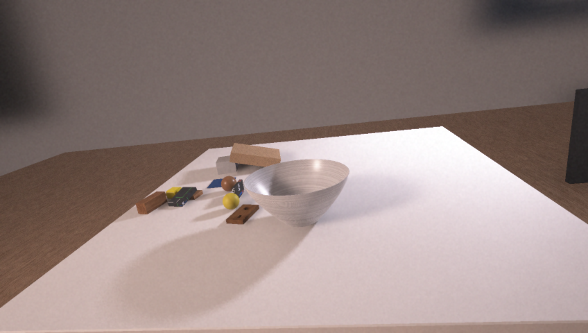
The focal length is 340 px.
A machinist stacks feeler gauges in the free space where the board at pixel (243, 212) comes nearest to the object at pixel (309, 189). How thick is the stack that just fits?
~5.5cm
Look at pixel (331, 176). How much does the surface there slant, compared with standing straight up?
~32 degrees
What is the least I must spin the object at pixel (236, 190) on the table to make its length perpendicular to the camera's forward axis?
~82 degrees
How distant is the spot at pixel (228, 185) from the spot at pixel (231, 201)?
~12.6cm
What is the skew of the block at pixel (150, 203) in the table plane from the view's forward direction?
~21 degrees
